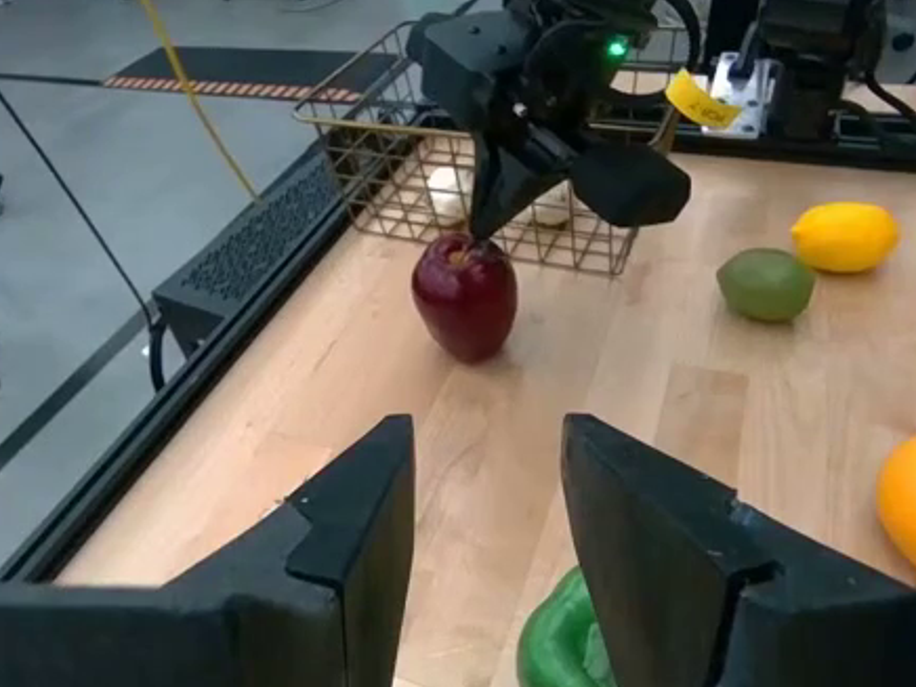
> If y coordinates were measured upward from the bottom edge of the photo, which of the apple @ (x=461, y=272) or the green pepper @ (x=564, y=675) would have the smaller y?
the green pepper
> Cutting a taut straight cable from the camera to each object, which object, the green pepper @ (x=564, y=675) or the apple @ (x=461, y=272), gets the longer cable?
the apple
